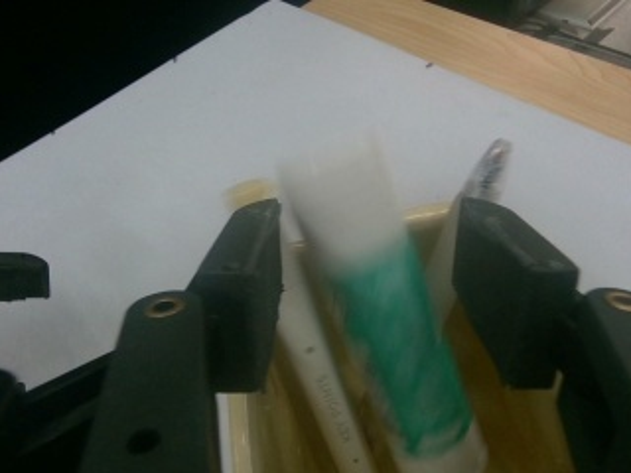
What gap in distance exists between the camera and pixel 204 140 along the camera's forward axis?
1.088 feet

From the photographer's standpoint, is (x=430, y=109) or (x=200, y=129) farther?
(x=200, y=129)

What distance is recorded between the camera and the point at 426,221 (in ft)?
0.367

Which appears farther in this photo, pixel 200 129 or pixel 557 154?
pixel 200 129

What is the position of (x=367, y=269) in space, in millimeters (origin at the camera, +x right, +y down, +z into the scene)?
(14, 9, 115)

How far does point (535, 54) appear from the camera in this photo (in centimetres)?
35.3

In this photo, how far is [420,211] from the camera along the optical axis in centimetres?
11.7

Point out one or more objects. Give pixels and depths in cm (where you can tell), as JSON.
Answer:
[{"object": "white toothbrush", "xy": [316, 363]}, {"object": "green-and-white tube", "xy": [385, 326], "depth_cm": 11.2}]

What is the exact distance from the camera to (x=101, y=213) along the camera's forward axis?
0.306 metres

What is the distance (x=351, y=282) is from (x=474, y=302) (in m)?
0.036

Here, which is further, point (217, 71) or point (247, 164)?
point (217, 71)

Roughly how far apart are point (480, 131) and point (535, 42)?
14.6 centimetres

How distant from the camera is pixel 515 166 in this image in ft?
0.864

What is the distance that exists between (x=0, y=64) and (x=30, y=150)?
0.141 m

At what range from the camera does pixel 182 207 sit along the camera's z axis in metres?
0.295

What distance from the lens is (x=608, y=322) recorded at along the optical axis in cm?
6.2

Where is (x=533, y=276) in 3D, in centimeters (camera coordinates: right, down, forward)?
(3.6, 0.7, 6.9)
